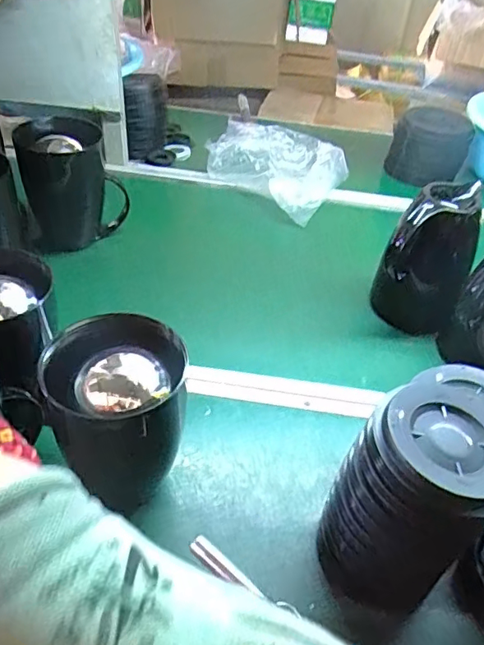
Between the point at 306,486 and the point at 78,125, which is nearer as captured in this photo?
the point at 306,486

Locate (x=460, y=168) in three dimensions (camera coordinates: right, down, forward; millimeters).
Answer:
(486, -343, 1195)

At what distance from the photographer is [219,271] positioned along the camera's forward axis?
2.978 feet

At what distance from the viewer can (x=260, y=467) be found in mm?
614

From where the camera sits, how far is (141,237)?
94.9 centimetres

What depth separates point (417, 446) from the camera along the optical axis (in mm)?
421

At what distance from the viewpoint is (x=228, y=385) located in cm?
69.9

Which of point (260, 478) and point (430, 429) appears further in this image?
point (260, 478)

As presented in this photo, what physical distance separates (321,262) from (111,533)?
772 mm

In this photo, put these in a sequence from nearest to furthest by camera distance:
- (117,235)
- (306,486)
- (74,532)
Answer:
(74,532) < (306,486) < (117,235)

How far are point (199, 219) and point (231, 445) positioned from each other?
0.496m

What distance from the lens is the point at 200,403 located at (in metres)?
0.675

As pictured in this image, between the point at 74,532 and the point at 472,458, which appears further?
the point at 472,458

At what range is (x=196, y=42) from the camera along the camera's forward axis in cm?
168.6

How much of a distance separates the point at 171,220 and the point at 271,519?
0.594m

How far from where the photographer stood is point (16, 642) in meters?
0.169

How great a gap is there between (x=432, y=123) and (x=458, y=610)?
3.240 feet

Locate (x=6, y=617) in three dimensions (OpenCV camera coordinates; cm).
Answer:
(-7.6, 9.5, 17.2)

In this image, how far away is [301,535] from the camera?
562 millimetres

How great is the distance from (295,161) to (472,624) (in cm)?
86.0

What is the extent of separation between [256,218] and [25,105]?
513 mm

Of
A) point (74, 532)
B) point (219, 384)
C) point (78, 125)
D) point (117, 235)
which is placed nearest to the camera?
point (74, 532)

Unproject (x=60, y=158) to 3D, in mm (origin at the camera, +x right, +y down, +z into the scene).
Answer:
(-273, -246, 807)
